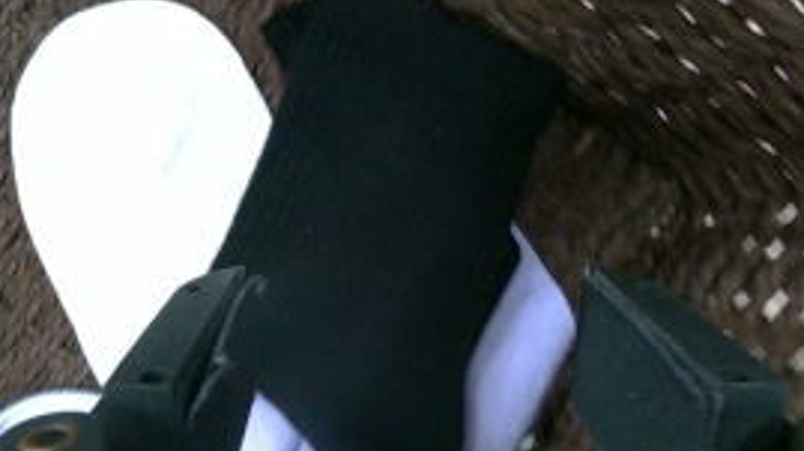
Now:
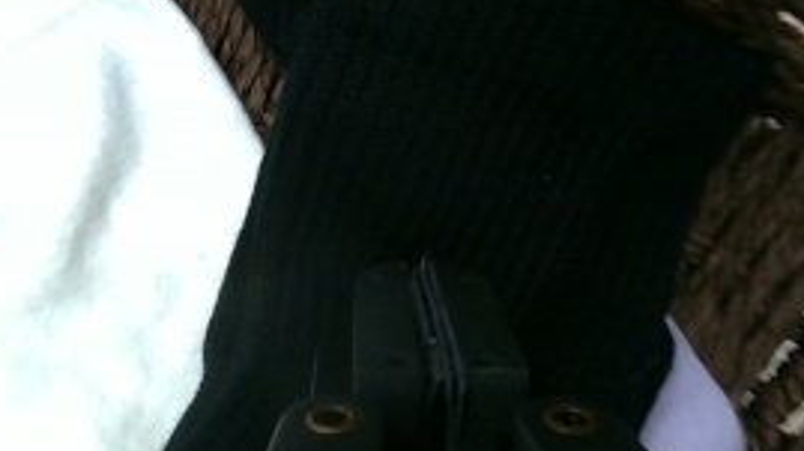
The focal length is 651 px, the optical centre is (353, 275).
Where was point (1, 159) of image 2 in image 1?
[124, 127]
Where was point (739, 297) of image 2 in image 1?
[580, 238]
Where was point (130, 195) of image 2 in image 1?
[198, 152]
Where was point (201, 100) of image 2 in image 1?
[244, 99]
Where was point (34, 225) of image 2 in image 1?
[140, 167]
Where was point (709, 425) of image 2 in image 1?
[546, 307]
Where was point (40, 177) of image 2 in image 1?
[146, 139]
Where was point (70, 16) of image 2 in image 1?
[171, 47]
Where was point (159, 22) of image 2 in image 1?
[222, 53]
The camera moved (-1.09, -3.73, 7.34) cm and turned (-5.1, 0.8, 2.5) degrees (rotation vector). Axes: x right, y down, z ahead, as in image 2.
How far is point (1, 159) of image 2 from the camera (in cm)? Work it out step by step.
Same point in image 1: (124, 127)
Lens distortion: small
Without the rotation = (124, 127) rotated by (5.1, -0.8, -2.5) degrees = (100, 74)
Disparity in x = 100 - 1 = 99 px
Pixels from centre = 100 - 353 = -253 px
Depth = (focal length · move right - pixels from centre · move ahead) / disparity = (651 · (-1.09) - (-253) · 7.34) / 99 = (-709.59 - (-1857.02)) / 99 = 1147.43 / 99 = 11.6 cm
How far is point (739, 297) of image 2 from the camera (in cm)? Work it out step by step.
Same point in image 1: (580, 238)
Lens distortion: small
Without the rotation = (580, 238) rotated by (5.1, -0.8, -2.5) degrees = (569, 170)
Disparity in x = 569 - 739 = -170 px
Pixels from centre = 569 - 353 = 216 px
Depth = (focal length · move right - pixels from centre · move ahead) / disparity = (651 · (-1.09) - 216 · 7.34) / (-170) = (-709.59 - 1585.44) / (-170) = -2295.03 / (-170) = 13.5 cm
